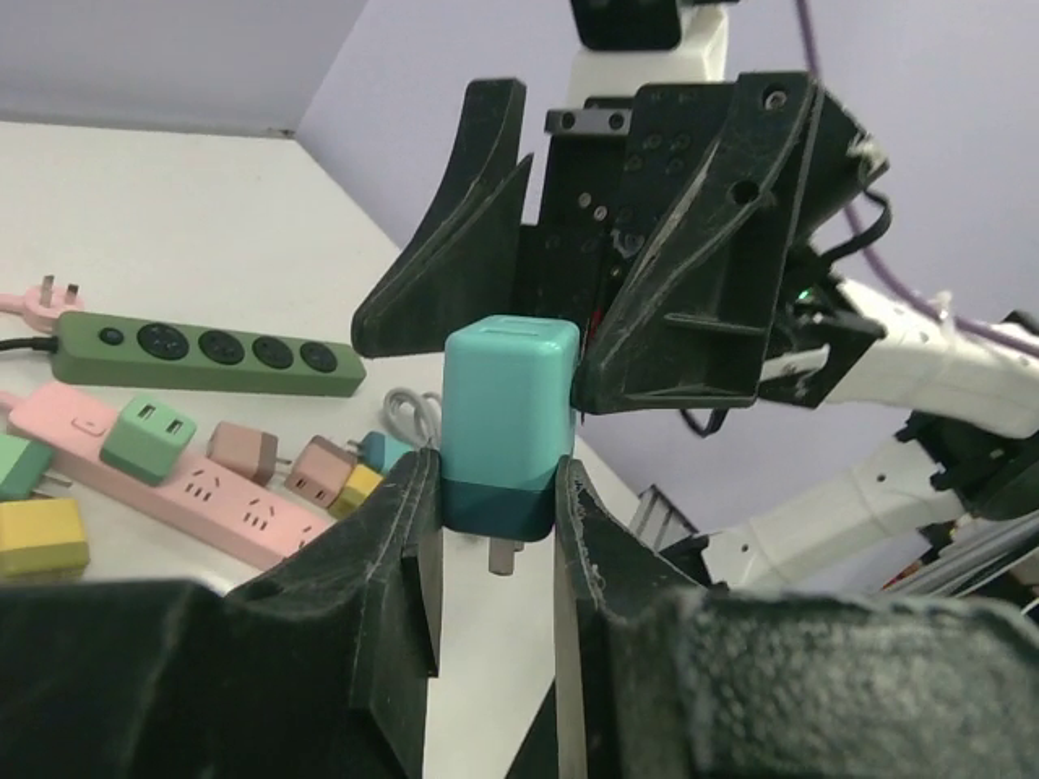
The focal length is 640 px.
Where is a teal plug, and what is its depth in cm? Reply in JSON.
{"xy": [146, 442], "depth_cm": 38.0}
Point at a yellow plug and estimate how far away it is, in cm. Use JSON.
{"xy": [41, 531], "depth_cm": 34.8}
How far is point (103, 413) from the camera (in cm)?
41.4
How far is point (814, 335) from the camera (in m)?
0.313
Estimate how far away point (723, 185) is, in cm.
18.1
